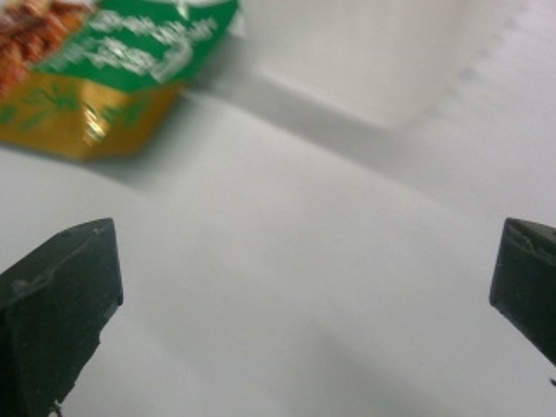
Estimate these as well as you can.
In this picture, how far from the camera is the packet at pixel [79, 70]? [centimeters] 25.5 cm
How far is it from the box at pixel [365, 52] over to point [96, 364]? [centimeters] 19.2 cm
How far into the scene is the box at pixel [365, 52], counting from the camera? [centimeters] 19.5 cm
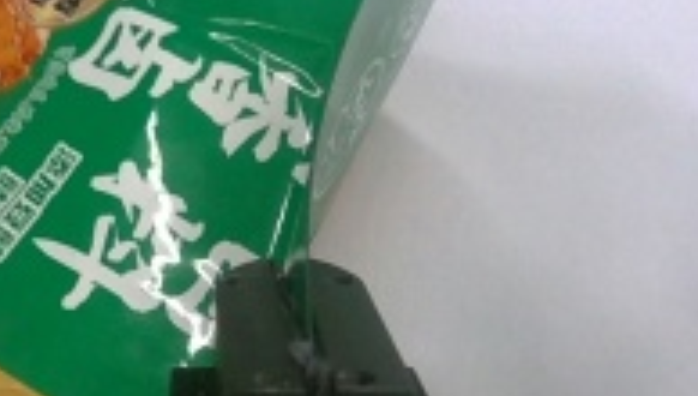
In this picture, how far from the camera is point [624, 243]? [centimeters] 16.3 cm
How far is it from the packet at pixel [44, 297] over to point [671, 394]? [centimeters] 11.1 cm
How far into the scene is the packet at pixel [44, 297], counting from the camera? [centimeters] 13.5 cm
